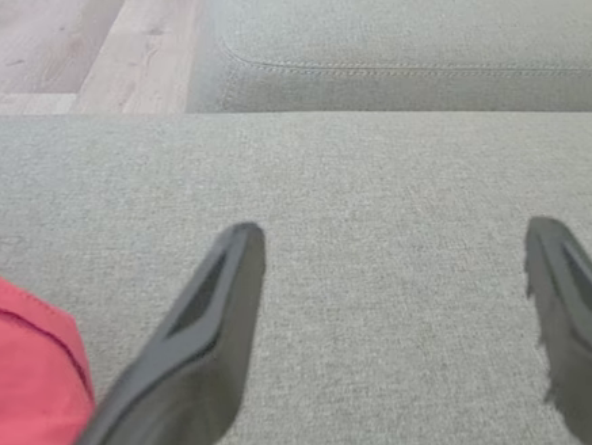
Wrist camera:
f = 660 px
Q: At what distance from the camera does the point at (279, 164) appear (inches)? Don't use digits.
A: Fifteen inches.
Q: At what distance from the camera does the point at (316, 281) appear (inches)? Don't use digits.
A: Eleven inches.
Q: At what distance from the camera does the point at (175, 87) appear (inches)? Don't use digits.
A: Fifty-two inches.
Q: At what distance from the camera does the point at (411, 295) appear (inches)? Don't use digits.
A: Eleven inches.
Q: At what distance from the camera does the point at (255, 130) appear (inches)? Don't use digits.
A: Seventeen inches.
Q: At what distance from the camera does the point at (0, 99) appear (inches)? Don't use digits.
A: Fifty inches.
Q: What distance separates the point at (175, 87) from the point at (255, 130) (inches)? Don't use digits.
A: Thirty-seven inches.
